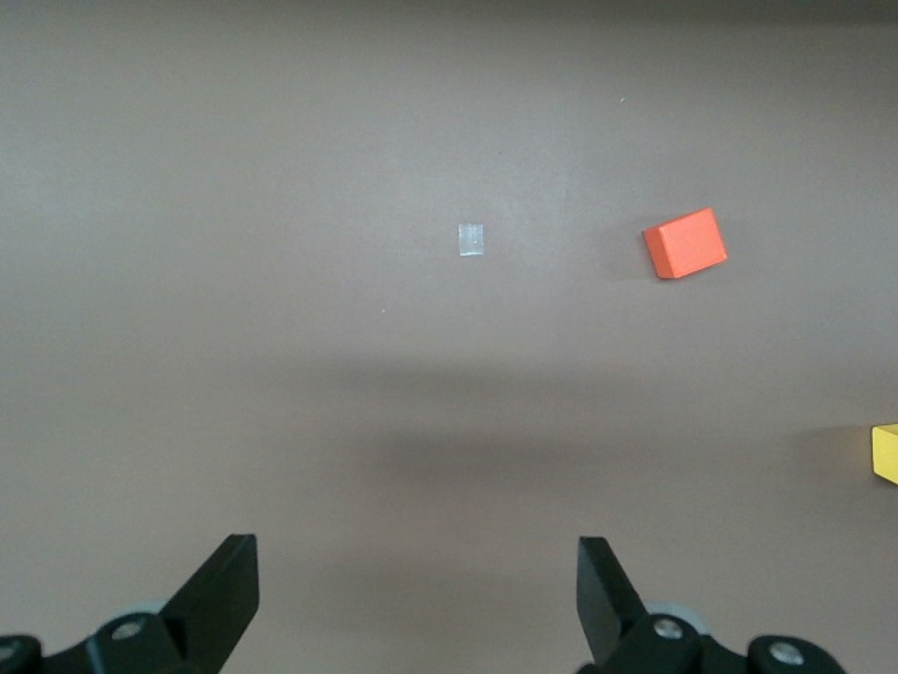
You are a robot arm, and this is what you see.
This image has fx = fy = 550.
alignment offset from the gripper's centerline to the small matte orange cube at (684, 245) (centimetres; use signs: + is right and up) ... [+21.5, +12.1]
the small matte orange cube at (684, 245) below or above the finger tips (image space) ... above
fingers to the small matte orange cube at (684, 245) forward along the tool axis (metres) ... 0.330
